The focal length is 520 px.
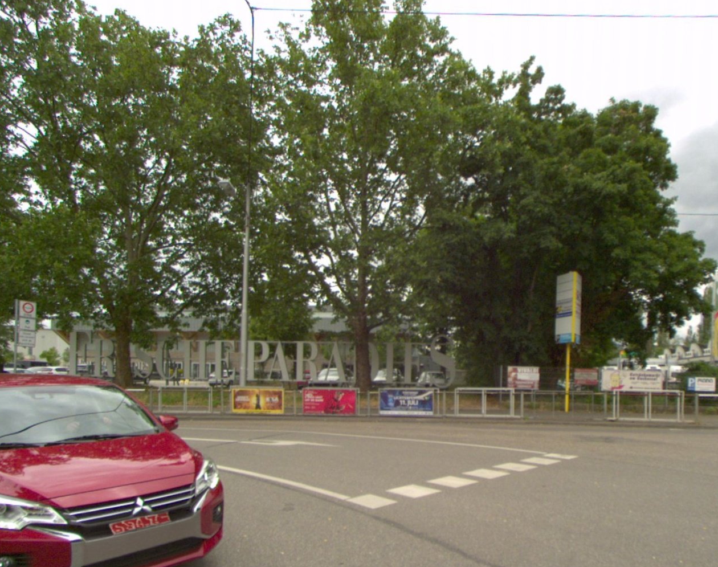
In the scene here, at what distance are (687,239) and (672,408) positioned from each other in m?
7.29

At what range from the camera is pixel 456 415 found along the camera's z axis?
16565 millimetres

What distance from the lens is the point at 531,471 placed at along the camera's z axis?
7553mm

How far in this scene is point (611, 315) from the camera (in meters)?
24.3

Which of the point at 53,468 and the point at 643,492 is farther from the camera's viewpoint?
the point at 643,492

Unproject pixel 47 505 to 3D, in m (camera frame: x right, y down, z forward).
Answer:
(-1.88, 1.36, 3.20)

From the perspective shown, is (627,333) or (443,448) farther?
(627,333)

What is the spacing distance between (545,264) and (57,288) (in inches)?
846

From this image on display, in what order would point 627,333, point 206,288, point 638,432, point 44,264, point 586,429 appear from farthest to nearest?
point 206,288 → point 44,264 → point 627,333 → point 586,429 → point 638,432

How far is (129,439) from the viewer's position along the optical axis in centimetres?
448

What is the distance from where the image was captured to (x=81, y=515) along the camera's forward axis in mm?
3164

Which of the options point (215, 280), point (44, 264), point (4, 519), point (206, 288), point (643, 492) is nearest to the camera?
point (4, 519)

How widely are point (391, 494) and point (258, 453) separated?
391 cm

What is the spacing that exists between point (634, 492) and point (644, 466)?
1.99 m

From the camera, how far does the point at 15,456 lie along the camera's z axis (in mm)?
4843

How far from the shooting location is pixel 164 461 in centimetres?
414

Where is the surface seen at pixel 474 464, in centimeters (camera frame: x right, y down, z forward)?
(197, 301, 815)

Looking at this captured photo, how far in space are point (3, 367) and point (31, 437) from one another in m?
34.2

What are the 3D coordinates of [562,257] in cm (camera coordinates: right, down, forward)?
(937, -114, 2332)

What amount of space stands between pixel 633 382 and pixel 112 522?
19.2m

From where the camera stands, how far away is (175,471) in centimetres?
391

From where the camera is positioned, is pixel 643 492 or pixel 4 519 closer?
pixel 4 519

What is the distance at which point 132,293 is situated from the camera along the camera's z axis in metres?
24.6
